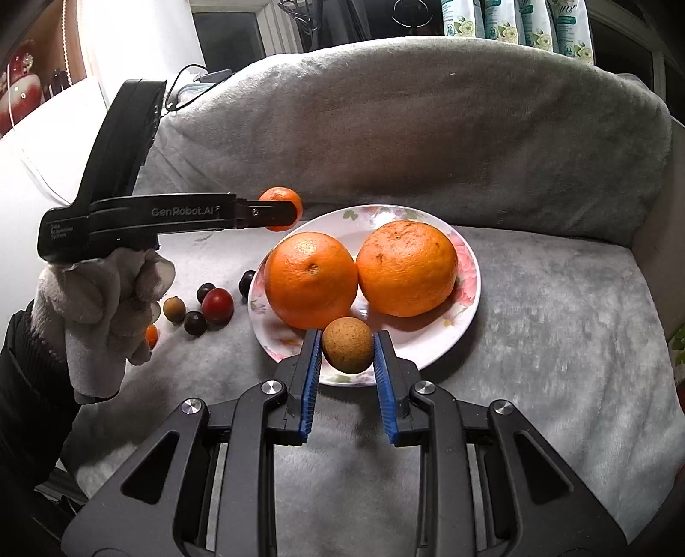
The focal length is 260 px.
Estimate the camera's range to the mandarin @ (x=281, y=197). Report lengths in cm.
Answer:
The mandarin @ (x=281, y=197) has a depth from the camera of 19.9 cm.
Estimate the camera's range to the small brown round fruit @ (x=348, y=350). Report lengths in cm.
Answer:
The small brown round fruit @ (x=348, y=350) has a depth from the camera of 10.7 cm.
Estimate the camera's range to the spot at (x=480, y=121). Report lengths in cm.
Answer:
The spot at (x=480, y=121) has a depth from the camera of 18.1 cm.
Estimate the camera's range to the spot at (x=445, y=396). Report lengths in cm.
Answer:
The spot at (x=445, y=396) has a depth from the camera of 7.0 cm.
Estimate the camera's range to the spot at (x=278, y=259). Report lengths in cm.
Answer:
The spot at (x=278, y=259) has a depth from the camera of 15.5 cm.
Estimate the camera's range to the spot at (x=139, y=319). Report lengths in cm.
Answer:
The spot at (x=139, y=319) has a depth from the camera of 12.6 cm.
